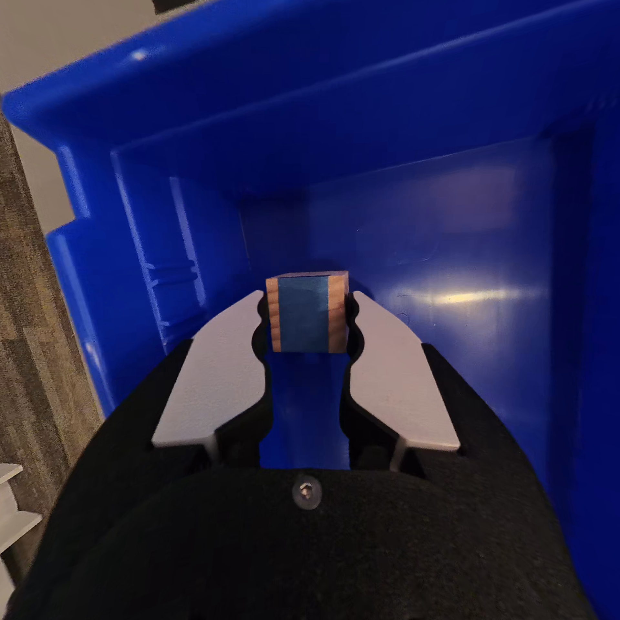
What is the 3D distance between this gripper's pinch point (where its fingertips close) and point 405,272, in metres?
0.06

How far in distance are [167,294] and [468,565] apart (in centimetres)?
11.8

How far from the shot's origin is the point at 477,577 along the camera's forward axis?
0.04 metres

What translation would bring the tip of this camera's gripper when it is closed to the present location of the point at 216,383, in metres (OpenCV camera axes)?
(-0.026, 0.029, -0.069)

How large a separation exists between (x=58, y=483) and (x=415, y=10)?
89.49 inches

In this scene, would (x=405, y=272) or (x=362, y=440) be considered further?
(x=405, y=272)

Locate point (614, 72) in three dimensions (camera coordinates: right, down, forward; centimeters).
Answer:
(10.1, -7.9, 8.6)

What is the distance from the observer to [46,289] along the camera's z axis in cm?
117.7

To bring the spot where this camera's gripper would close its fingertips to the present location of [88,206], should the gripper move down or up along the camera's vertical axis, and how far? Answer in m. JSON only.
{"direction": "up", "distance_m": 0.025}

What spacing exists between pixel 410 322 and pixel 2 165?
5.691 feet

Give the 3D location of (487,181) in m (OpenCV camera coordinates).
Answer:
(0.092, -0.067, 0.135)

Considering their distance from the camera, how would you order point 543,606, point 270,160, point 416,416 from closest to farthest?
point 543,606 < point 416,416 < point 270,160

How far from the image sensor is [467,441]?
6.3cm

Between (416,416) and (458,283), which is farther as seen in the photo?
(458,283)

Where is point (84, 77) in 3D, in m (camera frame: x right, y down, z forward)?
(-0.054, -0.056, 0.063)

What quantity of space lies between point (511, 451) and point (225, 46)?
0.375 ft

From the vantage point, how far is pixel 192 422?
0.07 m

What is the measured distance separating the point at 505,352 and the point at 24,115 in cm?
22.1

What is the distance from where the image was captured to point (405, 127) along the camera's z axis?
0.10 m

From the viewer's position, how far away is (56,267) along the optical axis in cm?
7.8

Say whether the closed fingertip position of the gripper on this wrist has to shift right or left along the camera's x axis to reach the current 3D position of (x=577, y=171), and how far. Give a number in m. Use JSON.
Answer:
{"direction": "right", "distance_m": 0.129}

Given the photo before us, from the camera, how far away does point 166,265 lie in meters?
0.11

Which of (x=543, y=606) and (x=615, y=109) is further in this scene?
(x=615, y=109)

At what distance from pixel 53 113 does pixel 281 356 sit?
0.491 ft

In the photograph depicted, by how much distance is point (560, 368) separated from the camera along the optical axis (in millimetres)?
146

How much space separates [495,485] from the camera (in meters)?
0.06

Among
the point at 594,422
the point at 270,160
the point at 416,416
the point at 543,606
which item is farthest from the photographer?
the point at 594,422
